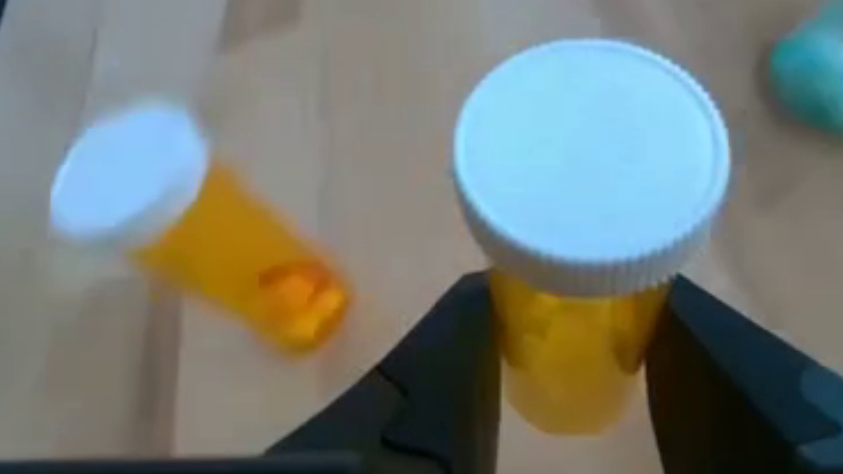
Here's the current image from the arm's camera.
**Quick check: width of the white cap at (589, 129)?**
2.5 centimetres

